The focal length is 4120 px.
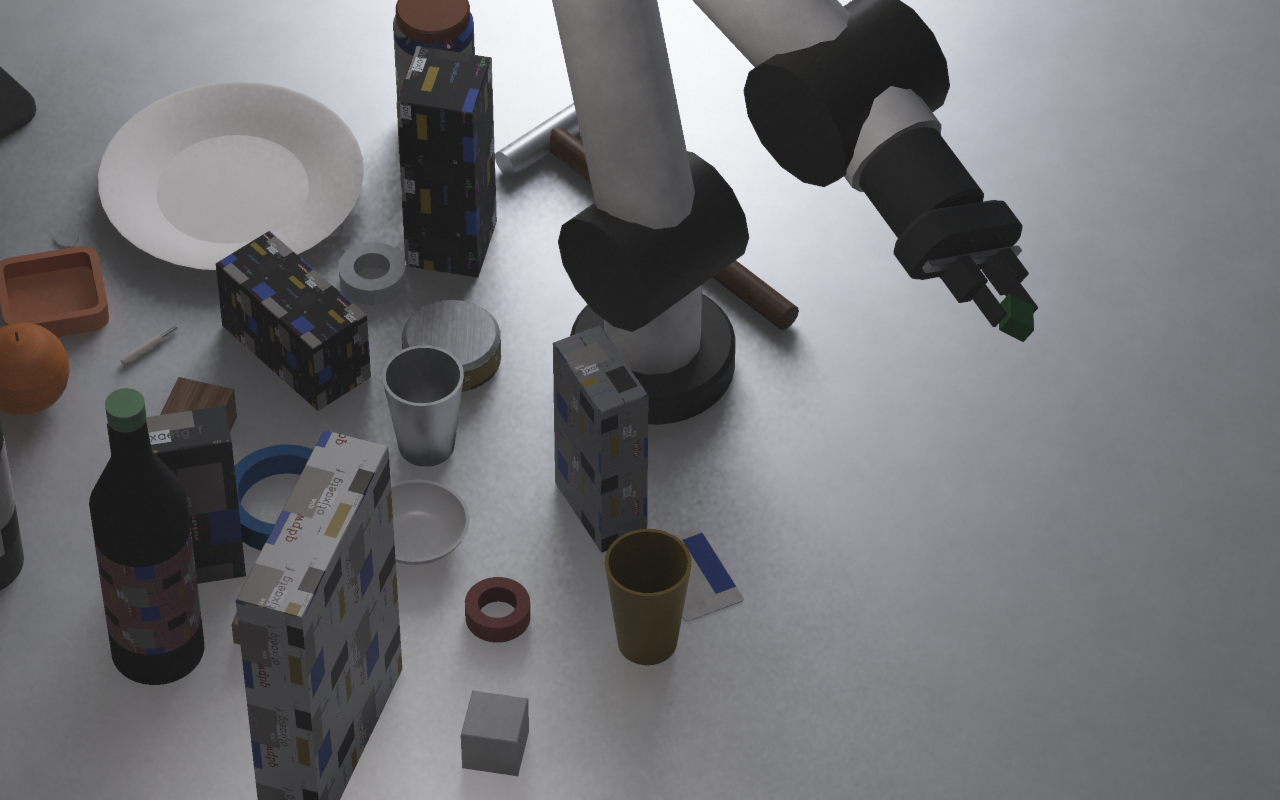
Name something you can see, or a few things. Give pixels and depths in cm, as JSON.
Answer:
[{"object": "block", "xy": [495, 733], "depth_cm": 324.1}]

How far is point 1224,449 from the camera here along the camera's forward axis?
11.482 feet

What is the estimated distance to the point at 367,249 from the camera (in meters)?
3.625

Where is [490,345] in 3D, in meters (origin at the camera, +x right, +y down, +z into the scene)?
(-0.128, -0.047, 3.528)

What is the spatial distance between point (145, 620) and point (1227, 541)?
89.9 cm

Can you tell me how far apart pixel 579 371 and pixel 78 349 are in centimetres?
50.6

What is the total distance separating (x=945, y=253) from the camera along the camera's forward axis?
3094 mm

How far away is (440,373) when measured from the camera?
3.468 meters

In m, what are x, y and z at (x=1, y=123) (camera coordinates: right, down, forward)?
(-0.579, -0.251, 3.740)

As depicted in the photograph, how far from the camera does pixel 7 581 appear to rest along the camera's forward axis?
133.52 inches

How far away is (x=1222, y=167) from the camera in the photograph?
3723 millimetres

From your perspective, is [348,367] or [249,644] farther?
[348,367]

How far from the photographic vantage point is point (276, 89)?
12.314ft

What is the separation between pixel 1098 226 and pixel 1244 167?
15.6cm

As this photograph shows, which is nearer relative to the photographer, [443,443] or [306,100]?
[443,443]

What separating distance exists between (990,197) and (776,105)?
1.888 ft

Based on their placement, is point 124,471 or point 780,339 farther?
point 780,339

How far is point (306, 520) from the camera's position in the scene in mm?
3083
